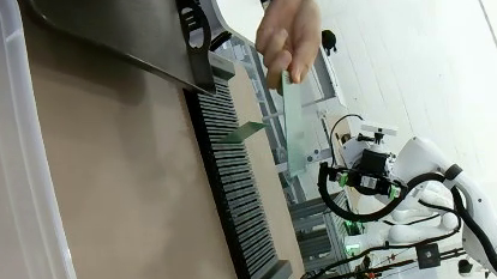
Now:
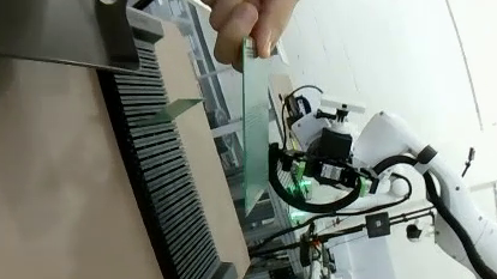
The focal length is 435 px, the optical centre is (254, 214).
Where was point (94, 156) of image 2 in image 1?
[184, 160]
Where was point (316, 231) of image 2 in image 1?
[371, 266]
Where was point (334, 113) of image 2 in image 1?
[372, 136]
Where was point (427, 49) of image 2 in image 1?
[478, 89]
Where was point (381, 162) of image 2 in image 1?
[413, 178]
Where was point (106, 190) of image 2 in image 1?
[192, 187]
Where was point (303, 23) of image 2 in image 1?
[359, 66]
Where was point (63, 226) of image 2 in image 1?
[163, 205]
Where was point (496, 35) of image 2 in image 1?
out of view
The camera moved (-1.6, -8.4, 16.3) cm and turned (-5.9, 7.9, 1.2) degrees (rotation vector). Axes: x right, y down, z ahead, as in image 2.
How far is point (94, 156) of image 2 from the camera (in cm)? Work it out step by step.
Match in image 1: (184, 160)
Lens distortion: too large to triangulate
Estimated depth ≈ 50.9 cm
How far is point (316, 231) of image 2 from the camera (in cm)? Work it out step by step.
Match in image 1: (371, 266)
Lens distortion: small
Corrected for the turn = (371, 266) rotated by (5.9, -7.9, -1.2) degrees = (309, 218)
Disparity in y = 218 - 231 = -13 px
Pixels from centre = 218 - 214 = 4 px
Depth = (focal length * move down - pixels from centre * move ahead) / disparity = (435 * (-8.4) - 4 * 16.3) / (-13) = (-3654 - 65.2) / (-13) = -3719.2 / (-13) = 286.1 cm
